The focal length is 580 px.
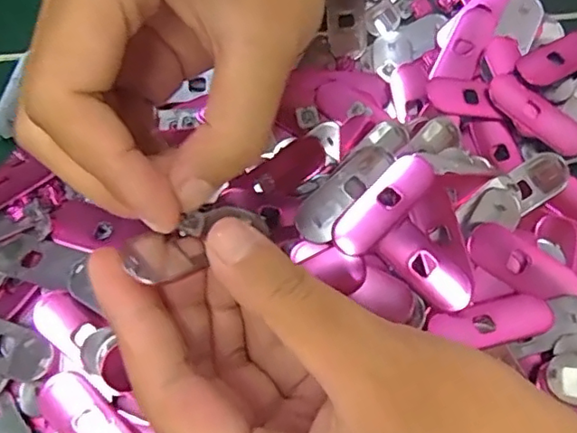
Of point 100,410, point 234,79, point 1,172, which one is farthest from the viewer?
point 1,172

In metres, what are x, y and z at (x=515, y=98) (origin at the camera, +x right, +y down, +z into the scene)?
(0.103, -0.054, 0.255)

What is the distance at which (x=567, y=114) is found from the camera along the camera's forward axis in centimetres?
25.9

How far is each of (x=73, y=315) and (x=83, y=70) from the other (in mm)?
119

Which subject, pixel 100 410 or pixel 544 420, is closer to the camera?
pixel 544 420

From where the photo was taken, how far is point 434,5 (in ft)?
0.921

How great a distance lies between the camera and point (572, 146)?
0.252 m

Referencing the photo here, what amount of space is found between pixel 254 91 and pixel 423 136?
102 mm

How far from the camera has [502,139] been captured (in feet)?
0.831

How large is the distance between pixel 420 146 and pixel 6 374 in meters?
0.186

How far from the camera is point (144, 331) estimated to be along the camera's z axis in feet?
0.500

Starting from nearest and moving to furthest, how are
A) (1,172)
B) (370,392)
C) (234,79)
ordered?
(370,392), (234,79), (1,172)

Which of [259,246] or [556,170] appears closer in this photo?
[259,246]

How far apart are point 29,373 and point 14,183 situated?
0.263 feet

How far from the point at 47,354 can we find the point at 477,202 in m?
0.179

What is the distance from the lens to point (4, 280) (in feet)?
0.813

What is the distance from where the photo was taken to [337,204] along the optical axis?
230mm

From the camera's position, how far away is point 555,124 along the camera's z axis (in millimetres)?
254

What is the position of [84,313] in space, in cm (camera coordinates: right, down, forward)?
(-7.9, 3.7, 23.4)

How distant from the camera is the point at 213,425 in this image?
0.141 meters

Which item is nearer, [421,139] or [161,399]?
[161,399]

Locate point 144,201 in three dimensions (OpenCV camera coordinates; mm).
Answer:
(-38, -4, 157)

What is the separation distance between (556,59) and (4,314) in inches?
10.43
